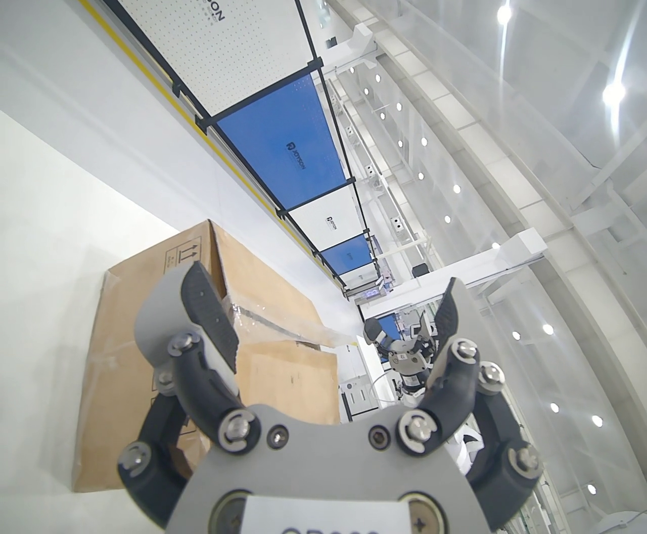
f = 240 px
The camera depth at the brown cardboard box at pixel (125, 354) is 22 centimeters.
From where the picture was taken, pixel (424, 105) is about 915 centimeters away.
From the viewpoint, pixel (560, 384) is farther than pixel (239, 117) by approximately 495 centimeters.
In camera coordinates, pixel (69, 377) has a depth of 22 centimeters.
Pixel (529, 326) lies at roughly 781 centimeters from the camera.
The brown cardboard box at pixel (125, 354) and pixel (69, 377) sit about 7 centimeters from each other.
